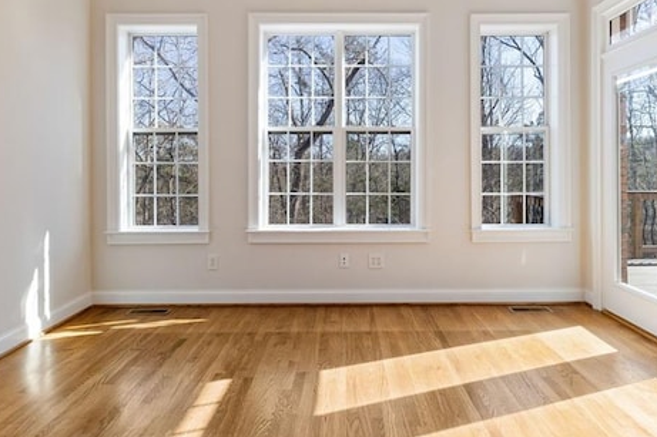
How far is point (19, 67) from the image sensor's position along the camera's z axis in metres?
3.33

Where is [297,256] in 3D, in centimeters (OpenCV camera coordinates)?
(-27, 33, 431)

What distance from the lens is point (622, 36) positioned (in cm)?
359

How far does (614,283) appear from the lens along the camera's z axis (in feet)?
12.5

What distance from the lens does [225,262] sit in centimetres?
433

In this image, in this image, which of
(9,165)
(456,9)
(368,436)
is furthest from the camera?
(456,9)

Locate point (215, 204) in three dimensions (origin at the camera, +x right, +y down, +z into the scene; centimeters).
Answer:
(-99, -13, 430)

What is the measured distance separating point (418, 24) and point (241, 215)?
2.29 meters

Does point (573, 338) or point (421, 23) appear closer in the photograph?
point (573, 338)

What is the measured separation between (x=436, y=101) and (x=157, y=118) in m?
2.52

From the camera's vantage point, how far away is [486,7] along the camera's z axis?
406 centimetres

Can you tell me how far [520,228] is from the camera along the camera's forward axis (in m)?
4.22

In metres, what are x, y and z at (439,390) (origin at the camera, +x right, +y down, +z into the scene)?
(0.58, 0.90, 2.58)

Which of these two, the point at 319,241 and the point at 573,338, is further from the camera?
the point at 319,241

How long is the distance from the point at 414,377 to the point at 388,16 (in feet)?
9.74

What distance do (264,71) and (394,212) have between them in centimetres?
173

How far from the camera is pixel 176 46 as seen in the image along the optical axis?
4.35m

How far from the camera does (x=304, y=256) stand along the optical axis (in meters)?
4.31

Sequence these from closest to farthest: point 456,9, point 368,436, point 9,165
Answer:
point 368,436 < point 9,165 < point 456,9

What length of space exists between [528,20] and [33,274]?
4.42m

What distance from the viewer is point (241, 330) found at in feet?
11.9

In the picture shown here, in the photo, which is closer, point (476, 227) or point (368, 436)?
point (368, 436)

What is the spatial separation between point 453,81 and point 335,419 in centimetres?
302
